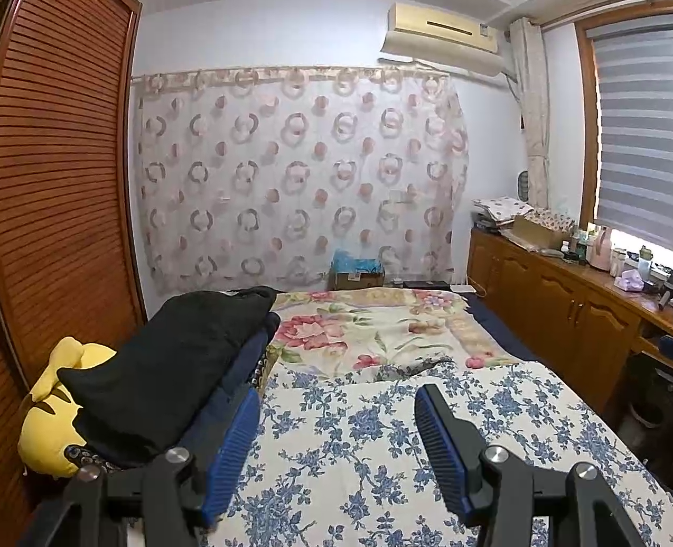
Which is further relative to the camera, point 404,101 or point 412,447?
point 404,101

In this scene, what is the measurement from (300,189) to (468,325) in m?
1.37

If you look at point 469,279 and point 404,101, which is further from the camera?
point 469,279

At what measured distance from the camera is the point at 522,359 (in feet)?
3.31

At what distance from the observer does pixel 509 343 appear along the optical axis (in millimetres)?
1133

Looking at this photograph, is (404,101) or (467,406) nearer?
(467,406)

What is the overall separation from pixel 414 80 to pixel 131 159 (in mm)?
2013

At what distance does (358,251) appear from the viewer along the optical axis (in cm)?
225.8

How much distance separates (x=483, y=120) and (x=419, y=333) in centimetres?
182.4

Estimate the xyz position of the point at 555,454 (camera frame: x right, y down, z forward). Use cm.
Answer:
(29.5, 23.2, 30.7)

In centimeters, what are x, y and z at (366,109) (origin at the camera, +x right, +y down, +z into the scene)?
(19.6, -110.6, 197.3)

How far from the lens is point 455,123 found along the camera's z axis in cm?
204.9

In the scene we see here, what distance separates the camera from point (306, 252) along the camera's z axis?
2216 millimetres

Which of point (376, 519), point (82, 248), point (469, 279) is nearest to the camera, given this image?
point (376, 519)

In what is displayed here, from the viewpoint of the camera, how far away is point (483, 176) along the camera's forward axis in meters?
2.21

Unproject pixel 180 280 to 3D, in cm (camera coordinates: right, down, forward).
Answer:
(-111.5, 2.9, 213.5)

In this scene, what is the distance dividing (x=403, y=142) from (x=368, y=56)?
67.2cm

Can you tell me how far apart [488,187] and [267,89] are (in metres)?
1.73

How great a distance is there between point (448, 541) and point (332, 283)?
1.99m

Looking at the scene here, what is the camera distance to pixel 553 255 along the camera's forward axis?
5.142 ft

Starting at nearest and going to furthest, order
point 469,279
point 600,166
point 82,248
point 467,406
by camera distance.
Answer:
point 467,406, point 82,248, point 600,166, point 469,279

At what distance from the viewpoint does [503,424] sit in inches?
14.89

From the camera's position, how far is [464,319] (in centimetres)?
134.6
